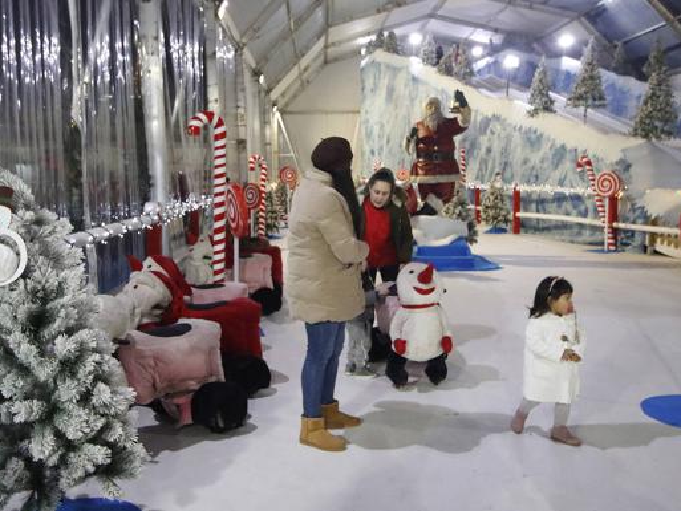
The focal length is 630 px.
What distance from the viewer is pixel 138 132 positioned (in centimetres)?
517

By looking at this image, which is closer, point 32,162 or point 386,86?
point 32,162

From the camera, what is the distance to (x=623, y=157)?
9511 millimetres

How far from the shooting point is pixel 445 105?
48.2 ft

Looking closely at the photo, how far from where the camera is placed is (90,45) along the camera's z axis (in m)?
3.99

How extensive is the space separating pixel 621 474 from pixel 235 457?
163 cm

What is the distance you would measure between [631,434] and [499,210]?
919cm

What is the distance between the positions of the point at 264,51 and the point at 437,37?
31.0 feet

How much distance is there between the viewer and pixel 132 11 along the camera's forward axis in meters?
5.03

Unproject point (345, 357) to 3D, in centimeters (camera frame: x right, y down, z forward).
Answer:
(4, 68, 423)

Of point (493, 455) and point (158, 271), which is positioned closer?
point (493, 455)

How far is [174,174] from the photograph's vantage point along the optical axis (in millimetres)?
5901

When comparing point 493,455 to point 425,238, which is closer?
point 493,455

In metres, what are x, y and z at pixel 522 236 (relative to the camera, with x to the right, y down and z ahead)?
(3.26, -0.33, 11.21)

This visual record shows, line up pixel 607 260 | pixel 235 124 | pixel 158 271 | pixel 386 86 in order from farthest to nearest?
1. pixel 386 86
2. pixel 235 124
3. pixel 607 260
4. pixel 158 271

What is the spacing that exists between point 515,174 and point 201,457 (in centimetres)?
1080

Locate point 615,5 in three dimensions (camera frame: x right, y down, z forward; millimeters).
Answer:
(6734, -6116, 15253)

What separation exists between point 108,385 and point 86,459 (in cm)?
22

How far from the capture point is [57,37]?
3.45 meters

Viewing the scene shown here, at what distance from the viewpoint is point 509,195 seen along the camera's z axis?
12501mm

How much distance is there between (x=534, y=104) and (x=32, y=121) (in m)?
10.4

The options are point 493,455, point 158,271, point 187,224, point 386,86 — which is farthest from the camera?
point 386,86

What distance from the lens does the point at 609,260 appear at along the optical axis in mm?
8249
